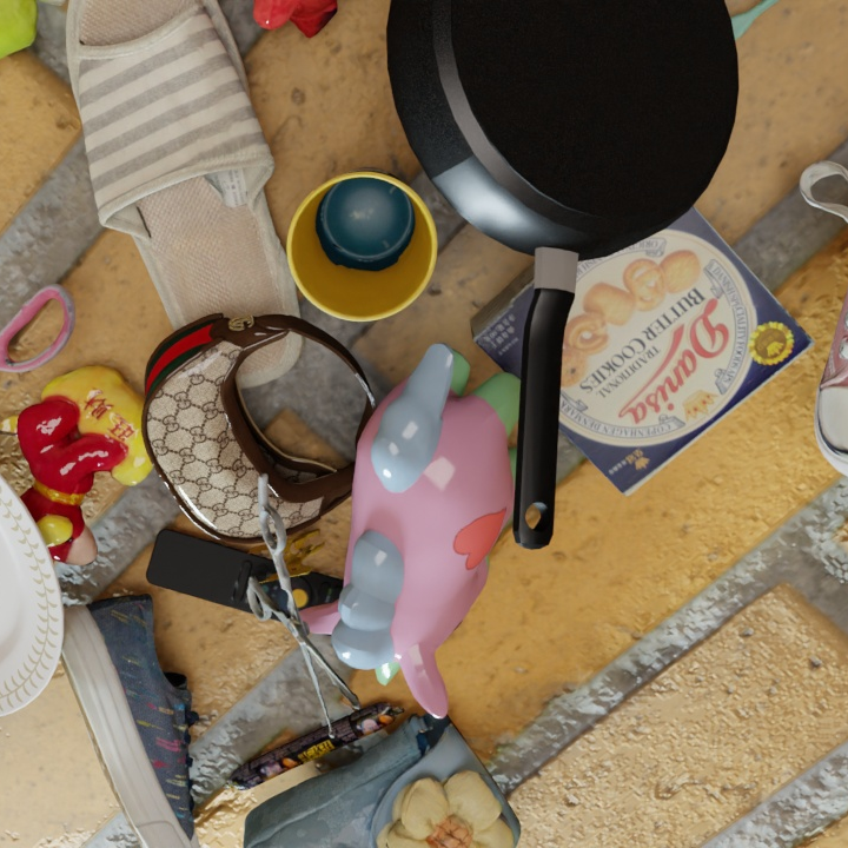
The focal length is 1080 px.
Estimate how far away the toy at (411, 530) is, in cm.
65.0
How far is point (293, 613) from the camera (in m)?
0.663
